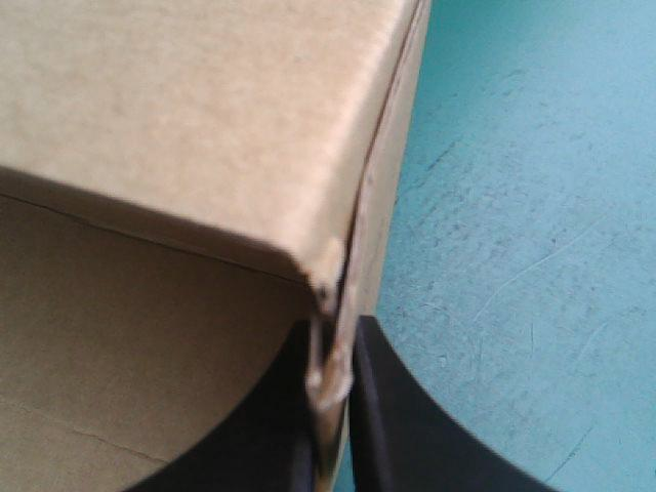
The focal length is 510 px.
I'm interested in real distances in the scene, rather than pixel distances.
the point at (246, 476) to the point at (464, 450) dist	29 mm
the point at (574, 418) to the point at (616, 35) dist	262 mm
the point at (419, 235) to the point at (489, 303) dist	51 mm
